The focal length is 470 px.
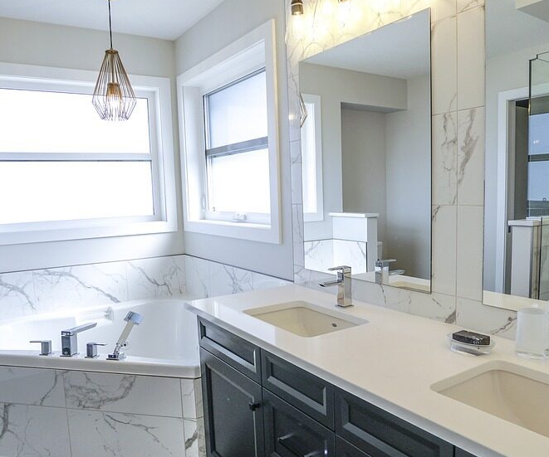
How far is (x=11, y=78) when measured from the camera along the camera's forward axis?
3.23 m

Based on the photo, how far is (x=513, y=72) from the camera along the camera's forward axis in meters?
1.41

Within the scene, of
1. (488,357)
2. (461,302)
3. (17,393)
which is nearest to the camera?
(488,357)

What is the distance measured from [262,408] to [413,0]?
1.59 meters

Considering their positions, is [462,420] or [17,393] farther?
[17,393]

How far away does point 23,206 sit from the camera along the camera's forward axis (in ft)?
11.2

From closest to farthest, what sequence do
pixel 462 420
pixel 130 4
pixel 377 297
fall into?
1. pixel 462 420
2. pixel 377 297
3. pixel 130 4

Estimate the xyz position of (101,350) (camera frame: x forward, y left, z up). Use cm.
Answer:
(327, 119, -84)

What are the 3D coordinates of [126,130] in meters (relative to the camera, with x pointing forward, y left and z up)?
(3.73, 1.14, 0.76)

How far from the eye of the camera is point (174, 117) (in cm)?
374

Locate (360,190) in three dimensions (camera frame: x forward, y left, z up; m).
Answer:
(2.04, -0.38, 0.16)

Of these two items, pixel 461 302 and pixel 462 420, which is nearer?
pixel 462 420

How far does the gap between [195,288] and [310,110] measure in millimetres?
1951

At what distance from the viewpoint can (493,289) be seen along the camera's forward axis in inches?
59.3

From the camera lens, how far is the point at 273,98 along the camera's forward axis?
255 cm

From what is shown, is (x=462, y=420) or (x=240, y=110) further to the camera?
(x=240, y=110)

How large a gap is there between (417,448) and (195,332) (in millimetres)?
2540

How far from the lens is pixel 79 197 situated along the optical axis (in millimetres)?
3606

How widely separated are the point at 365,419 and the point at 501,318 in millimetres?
605

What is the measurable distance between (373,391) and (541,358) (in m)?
0.52

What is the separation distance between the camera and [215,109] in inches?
142

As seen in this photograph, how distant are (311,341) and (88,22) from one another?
2.87 metres

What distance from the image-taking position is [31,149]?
11.2 feet
